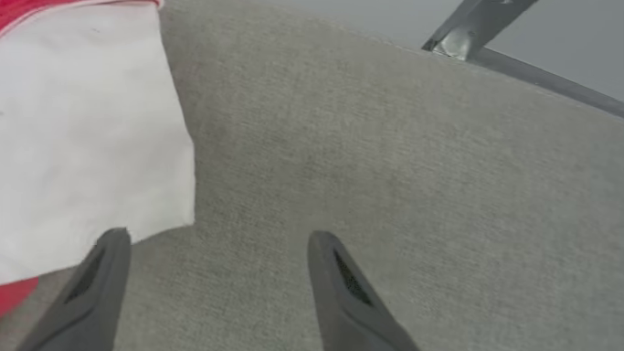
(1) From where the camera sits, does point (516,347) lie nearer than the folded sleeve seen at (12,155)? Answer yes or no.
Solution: no
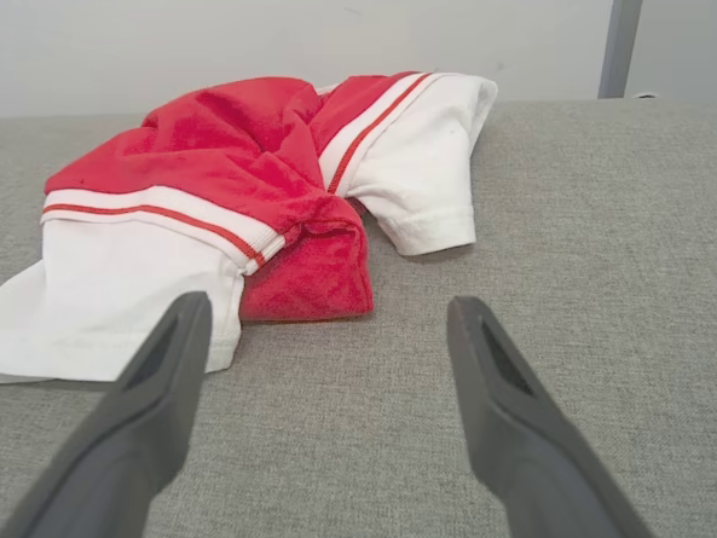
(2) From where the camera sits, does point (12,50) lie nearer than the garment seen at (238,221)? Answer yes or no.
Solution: no
